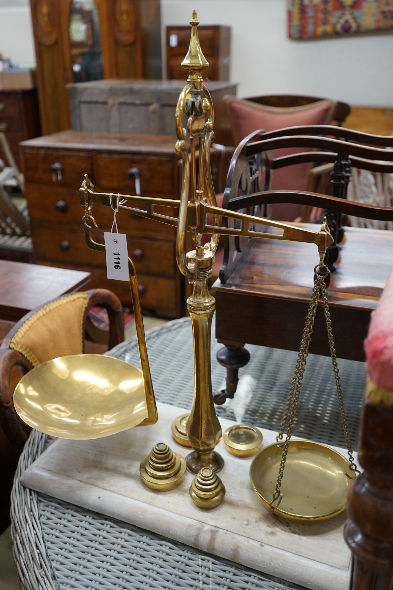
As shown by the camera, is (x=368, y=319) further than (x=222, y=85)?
No

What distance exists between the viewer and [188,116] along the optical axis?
689 millimetres

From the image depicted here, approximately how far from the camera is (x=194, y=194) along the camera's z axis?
2.37 ft

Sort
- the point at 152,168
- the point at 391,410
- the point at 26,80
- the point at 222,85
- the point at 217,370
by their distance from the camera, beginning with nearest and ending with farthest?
the point at 391,410, the point at 217,370, the point at 152,168, the point at 222,85, the point at 26,80

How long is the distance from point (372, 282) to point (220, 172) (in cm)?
157

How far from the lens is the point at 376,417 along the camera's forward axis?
1.58 feet

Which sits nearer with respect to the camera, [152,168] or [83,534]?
[83,534]

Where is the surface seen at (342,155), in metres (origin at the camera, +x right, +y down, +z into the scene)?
(0.34, -0.32, 1.20)

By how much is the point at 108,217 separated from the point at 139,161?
308 mm

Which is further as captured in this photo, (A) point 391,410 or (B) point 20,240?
(B) point 20,240

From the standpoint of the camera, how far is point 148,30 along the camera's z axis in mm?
3985

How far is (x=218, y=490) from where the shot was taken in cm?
84

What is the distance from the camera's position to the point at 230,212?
28.1 inches

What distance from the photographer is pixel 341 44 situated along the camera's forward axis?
3.87 meters

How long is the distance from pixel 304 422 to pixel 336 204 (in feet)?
1.56

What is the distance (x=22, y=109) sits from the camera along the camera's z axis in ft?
14.5

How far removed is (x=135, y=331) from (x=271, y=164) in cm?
131

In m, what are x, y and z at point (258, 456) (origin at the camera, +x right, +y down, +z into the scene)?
(0.11, 0.28, 0.91)

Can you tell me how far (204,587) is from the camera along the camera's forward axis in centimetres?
77

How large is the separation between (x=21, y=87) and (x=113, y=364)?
407cm

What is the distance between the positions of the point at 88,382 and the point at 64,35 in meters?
3.72

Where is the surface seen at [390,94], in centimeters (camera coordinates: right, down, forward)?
(144, -149, 388)

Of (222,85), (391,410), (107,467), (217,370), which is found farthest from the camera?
(222,85)
